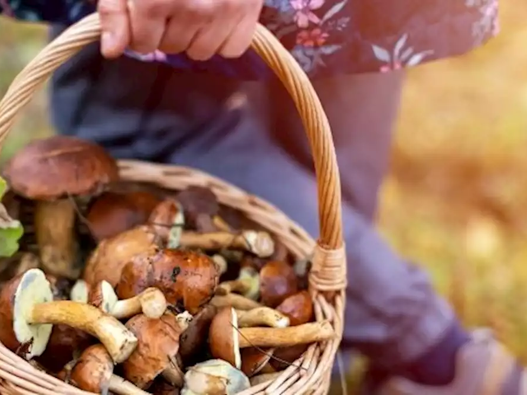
Check whether the distance from the camera to the small mushroom at 41,313 is below 2m. Write 1 for yes and 0 for no.
1

From this vantage point, how far off is the basket handle at 70,47? In metres, please.
0.692m

From this vantage point, how far off is the mushroom stem at 88,325? In metres, please.
0.684m

How much farther into the scene does the gray trousers at 268,169 lie than the mushroom at 59,193? In metres, please.
0.150m

I want to know how far the white mushroom stem at 284,335 is from the camera. In metres, please.
0.715m

